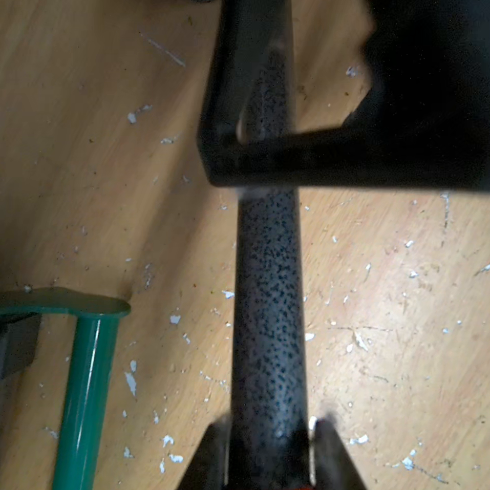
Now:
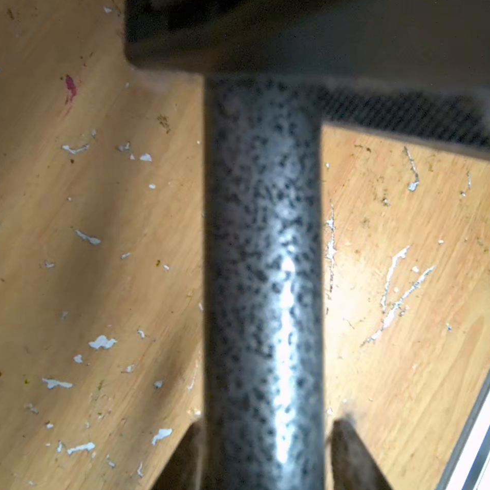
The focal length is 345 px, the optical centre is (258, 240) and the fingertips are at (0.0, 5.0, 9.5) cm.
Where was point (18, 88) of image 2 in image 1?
[196, 76]
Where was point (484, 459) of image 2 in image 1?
out of view
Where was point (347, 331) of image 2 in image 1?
[461, 261]
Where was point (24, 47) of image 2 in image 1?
[200, 45]
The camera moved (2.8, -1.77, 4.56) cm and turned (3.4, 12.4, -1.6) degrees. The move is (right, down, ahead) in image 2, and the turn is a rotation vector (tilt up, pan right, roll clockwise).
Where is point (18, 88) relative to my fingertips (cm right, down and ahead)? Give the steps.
In image 1: (196, 76)
Lens distortion: small
Corrected for the turn = (196, 76) rotated by (-3.4, -12.4, 1.6) degrees = (122, 88)
Shift in x = 122 - 18 = 104 px
Pixels from centre = 122 - 258 = -136 px
Depth = (focal length * move right - pixels from centre * move ahead) / shift = (345 * 2.8 - (-136) * 4.56) / 104 = (966 - (-620.16)) / 104 = 1586.16 / 104 = 15.3 cm
Right of the camera ~ -10.7 cm
Down from the camera ~ -6.3 cm
Offset = (right, down, depth) - fingertips = (-10.7, -6.3, 15.3) - (0.0, 5.0, 9.5) = (-10.7, -11.3, 5.8) cm
Would the fingertips close on that exact spot? no
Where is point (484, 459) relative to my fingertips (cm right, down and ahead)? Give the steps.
In image 1: out of view, so can't triangulate
Depth ~ 20.3 cm
Right of the camera ~ 13.3 cm
Down from the camera ~ 12.1 cm
Offset = (right, down, depth) - fingertips = (13.3, 12.1, 20.3) - (0.0, 5.0, 9.5) = (13.3, 7.1, 10.8) cm
Would the fingertips close on that exact spot? no
